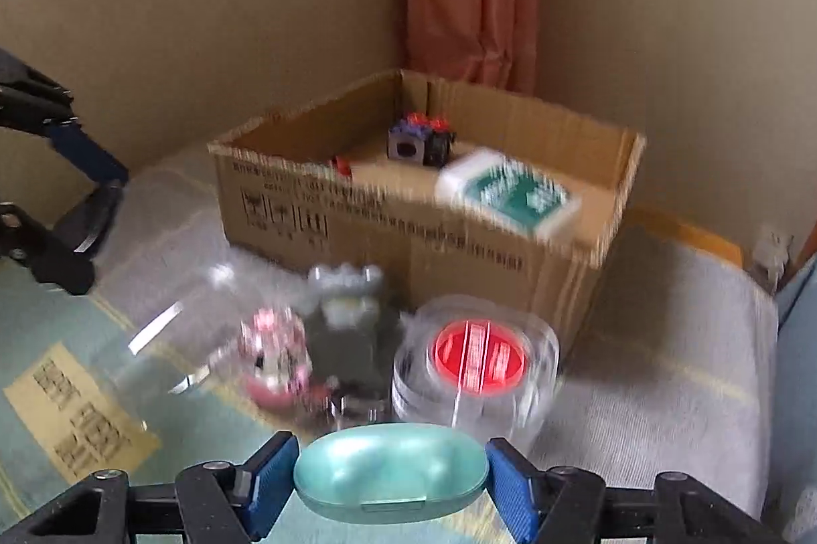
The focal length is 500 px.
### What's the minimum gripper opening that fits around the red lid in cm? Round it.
Around 5 cm.

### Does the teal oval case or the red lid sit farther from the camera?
The red lid.

